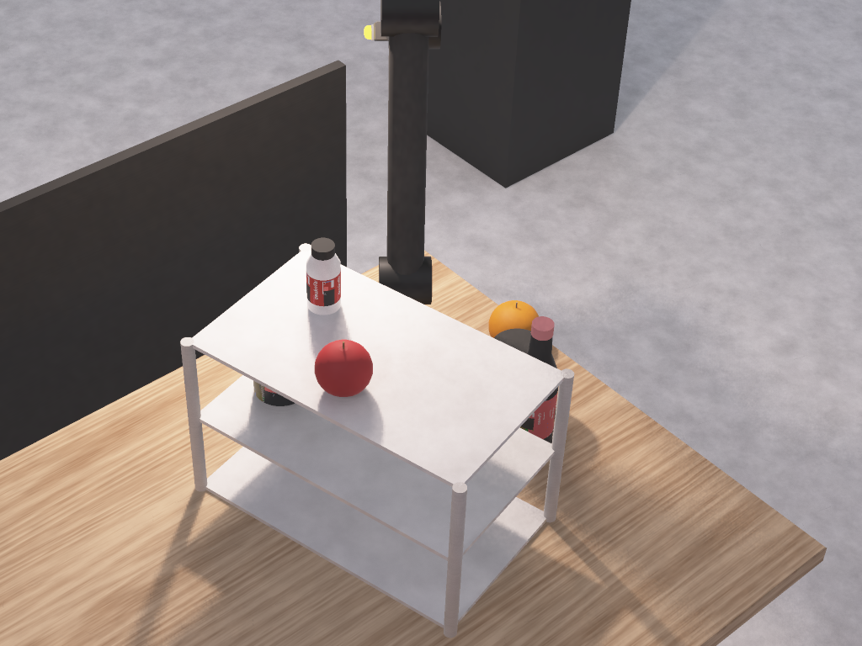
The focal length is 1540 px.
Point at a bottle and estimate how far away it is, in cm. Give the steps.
Pixel: (323, 277)
Endpoints: (306, 276), (340, 276)
Apparent span = 340 - 306 = 34 px
Actual span ~ 4.3 cm
Distance = focal length * actual span / apparent span = 1540 * 4.3 / 34 = 194.8 cm
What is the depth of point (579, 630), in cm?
195.5
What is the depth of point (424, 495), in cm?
193.4
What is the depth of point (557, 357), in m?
2.34
